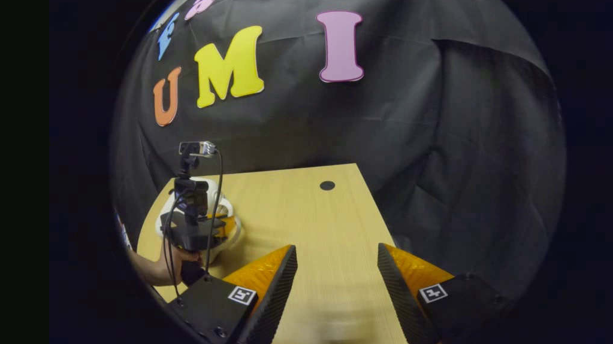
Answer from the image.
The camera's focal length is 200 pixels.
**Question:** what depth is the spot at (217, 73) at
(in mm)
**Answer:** 644 mm

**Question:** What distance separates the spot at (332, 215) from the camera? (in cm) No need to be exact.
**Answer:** 62 cm

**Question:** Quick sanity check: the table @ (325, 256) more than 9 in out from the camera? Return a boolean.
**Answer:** true

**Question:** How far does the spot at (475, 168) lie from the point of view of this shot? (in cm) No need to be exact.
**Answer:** 59 cm

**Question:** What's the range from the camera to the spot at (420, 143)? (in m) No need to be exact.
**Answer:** 0.83 m

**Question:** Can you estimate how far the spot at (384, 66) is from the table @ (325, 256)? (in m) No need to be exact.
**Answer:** 0.80 m

